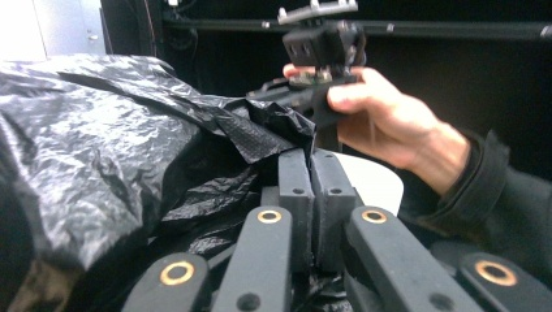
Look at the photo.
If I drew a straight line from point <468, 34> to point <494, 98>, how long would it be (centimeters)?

23.2 cm.

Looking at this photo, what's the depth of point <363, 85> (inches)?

9.3 in.

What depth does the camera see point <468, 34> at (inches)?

35.0 in.

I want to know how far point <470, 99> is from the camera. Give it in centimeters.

97.0 cm.

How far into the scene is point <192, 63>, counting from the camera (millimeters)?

1467 mm.

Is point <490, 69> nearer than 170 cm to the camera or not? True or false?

True.

